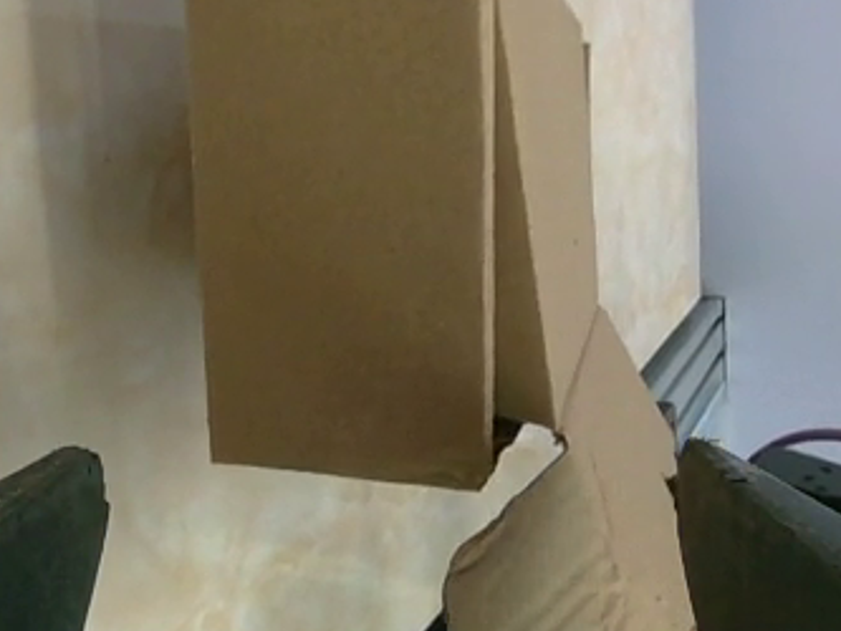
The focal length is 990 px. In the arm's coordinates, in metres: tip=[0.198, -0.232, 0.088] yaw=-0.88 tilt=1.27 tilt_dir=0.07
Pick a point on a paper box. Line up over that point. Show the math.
Paper box: pixel (392, 94)
Going straight down, the gripper lands at: (28, 447)
Gap right in the picture ≈ 0.007 m
Gap up in the picture ≈ 0.059 m
Picture right, in the arm's axes = (cos(yaw), sin(yaw)) = (cos(-0.88), sin(-0.88)) = (0.637, -0.771)
Picture up, in the arm's axes = (-sin(yaw), cos(yaw)) = (0.771, 0.637)
Move = gap right × picture right + gap up × picture up = 0.007 × (0.637, -0.771) + 0.059 × (0.771, 0.637) = (0.050, 0.032) m
Goal = tip + move = (0.198, -0.232) + (0.050, 0.032) = (0.248, -0.200) m
Length of the move = √(0.050² + 0.032²) = 0.059 m
Already lined up (within 0.02 m)? 0.059 ≥ 0.02, so no
